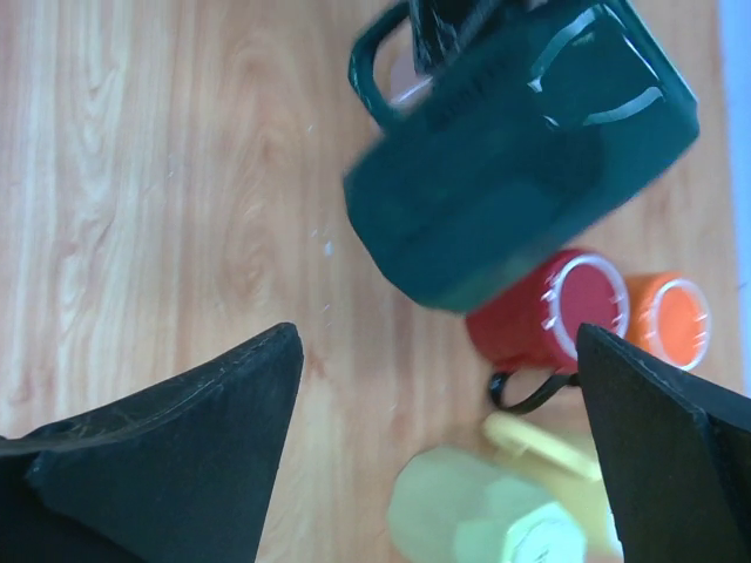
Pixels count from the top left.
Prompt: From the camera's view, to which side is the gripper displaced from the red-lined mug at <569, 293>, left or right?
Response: Left.

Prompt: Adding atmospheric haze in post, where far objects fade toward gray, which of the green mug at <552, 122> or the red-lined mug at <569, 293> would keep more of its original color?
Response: The green mug.

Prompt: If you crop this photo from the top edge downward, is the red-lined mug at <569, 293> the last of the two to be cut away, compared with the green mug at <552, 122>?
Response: Yes.

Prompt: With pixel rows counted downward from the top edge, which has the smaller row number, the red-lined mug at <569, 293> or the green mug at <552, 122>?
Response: The green mug.

